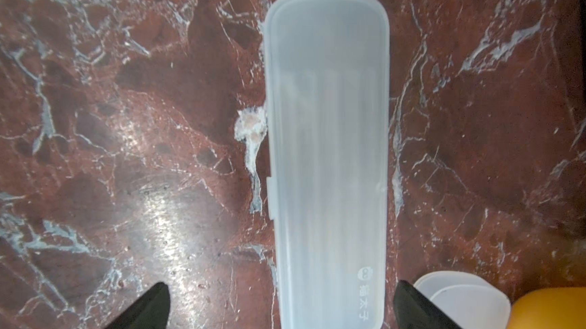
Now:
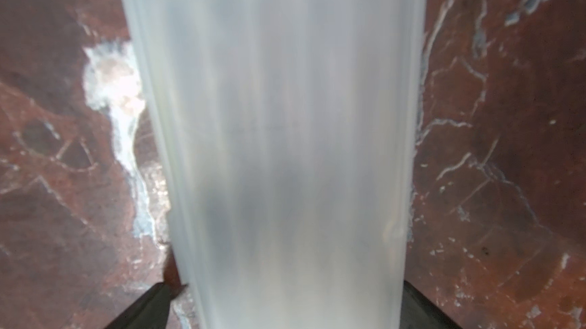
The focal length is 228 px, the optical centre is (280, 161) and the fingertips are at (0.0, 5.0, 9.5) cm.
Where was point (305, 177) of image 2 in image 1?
[335, 164]
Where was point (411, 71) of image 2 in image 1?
[384, 114]
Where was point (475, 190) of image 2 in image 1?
[432, 174]
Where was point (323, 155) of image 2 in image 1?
[344, 153]
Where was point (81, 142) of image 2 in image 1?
[228, 158]
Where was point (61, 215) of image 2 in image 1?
[210, 202]
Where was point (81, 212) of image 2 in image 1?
[221, 199]
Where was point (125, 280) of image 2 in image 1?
[240, 242]
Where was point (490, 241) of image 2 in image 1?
[445, 203]
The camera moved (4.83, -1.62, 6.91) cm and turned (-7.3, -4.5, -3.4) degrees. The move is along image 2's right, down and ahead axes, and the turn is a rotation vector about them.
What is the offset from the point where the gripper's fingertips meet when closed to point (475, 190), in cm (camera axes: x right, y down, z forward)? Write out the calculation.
In image 1: (432, 174)
Lens distortion: small
Corrected for the turn = (432, 174) rotated by (7.3, 4.5, 3.4) degrees = (459, 155)
Shift in y = 155 - 190 = -35 px
Pixels from centre = 155 - 161 = -6 px
Depth = (focal length * move down - pixels from centre * move ahead) / shift = (228 * (-1.62) - (-6) * 6.91) / (-35) = (-369.36 - (-41.46)) / (-35) = -327.9 / (-35) = 9.4 cm
Right of the camera = (x - centre x) * depth / focal length = (475 - 280) * 9.4 / 228 = 8.0 cm
Down from the camera = (y - centre y) * depth / focal length = (190 - 161) * 9.4 / 228 = 1.2 cm
From the fingertips = (right, down, depth) - fingertips = (8.0, 1.2, 9.4) - (0.0, 5.0, 9.5) = (8.0, -3.8, -0.1) cm
Is that point where the fingertips would close? no
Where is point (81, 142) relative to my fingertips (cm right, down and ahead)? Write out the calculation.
In image 1: (228, 158)
Lens distortion: small
Corrected for the turn = (228, 158) rotated by (7.3, 4.5, 3.4) degrees = (247, 126)
Shift in x = 247 - 81 = 166 px
Pixels from centre = 247 - 280 = -33 px
Depth = (focal length * move right - pixels from centre * move ahead) / shift = (228 * 4.83 - (-33) * 6.91) / 166 = (1101.24 - (-228.03)) / 166 = 1329.27 / 166 = 8.0 cm
Right of the camera = (x - centre x) * depth / focal length = (81 - 280) * 8.0 / 228 = -7.0 cm
Down from the camera = (y - centre y) * depth / focal length = (142 - 161) * 8.0 / 228 = -0.7 cm
From the fingertips = (right, down, depth) - fingertips = (-7.0, -0.7, 8.0) - (0.0, 5.0, 9.5) = (-7.0, -5.7, -1.5) cm
Is that point where the fingertips would close? no
